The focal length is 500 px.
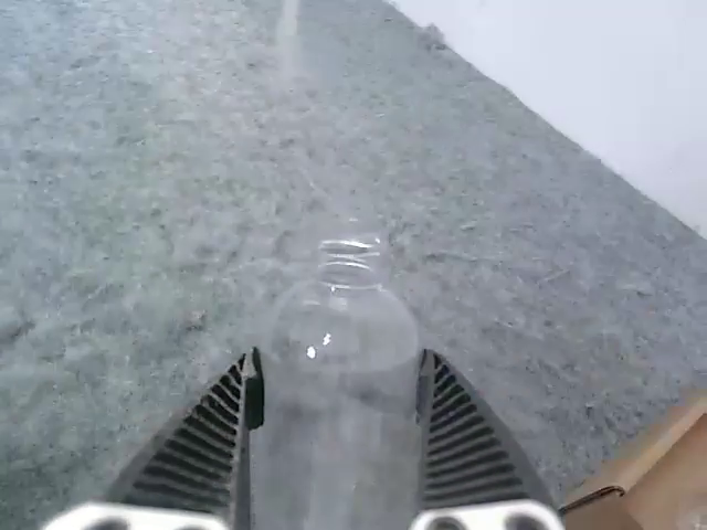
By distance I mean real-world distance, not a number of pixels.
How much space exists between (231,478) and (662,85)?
0.424 meters

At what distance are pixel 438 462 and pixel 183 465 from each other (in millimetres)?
45

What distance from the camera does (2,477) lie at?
188 millimetres

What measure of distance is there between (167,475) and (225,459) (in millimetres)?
11

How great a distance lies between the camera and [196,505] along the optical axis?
8.0 centimetres

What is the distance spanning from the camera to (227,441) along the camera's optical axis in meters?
0.095

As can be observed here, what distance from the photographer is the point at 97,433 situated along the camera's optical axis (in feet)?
0.668

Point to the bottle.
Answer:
(340,366)

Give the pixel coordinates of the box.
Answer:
[662,467]

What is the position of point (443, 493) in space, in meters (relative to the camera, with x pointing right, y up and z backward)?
(0.014, -0.038, -0.084)

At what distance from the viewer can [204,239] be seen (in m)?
0.268

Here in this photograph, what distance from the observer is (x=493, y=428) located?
97mm

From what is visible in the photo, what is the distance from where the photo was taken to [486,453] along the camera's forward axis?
91mm

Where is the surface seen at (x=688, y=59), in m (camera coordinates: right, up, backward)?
(0.238, 0.151, -0.363)

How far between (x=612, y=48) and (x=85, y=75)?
0.385 metres

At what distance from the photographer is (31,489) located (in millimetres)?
188
